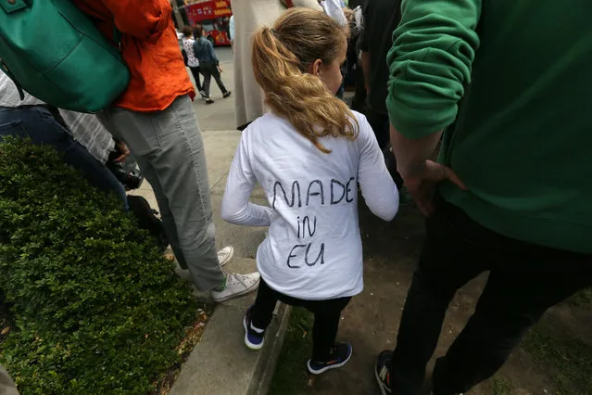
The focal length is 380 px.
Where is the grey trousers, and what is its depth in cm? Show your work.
Position in the image: (174, 181)
Opposite edges: (148, 112), (215, 286)
Apparent span = sqrt((215 - 148)^2 + (286 - 112)^2) = 186 px
Physical span: about 62.6 cm
Depth = focal length * physical span / apparent span = 380 * 62.6 / 186 = 127.9 cm
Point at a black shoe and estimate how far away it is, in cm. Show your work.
Position in the image: (334, 361)
Opposite edges: (308, 371), (352, 349)
Apparent span = sqrt((352 - 308)^2 + (371 - 349)^2) = 49 px
Physical span: about 18.6 cm
Depth = focal length * physical span / apparent span = 380 * 18.6 / 49 = 144.2 cm
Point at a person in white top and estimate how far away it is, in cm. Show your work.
Position in the image: (306, 181)
Opposite edges: (300, 8), (314, 373)
Apparent span = sqrt((314 - 300)^2 + (373 - 8)^2) = 365 px
Physical span: about 96.9 cm
Depth = focal length * physical span / apparent span = 380 * 96.9 / 365 = 100.9 cm
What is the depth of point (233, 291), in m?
1.554
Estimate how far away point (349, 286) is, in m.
1.066
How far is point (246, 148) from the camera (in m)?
1.030
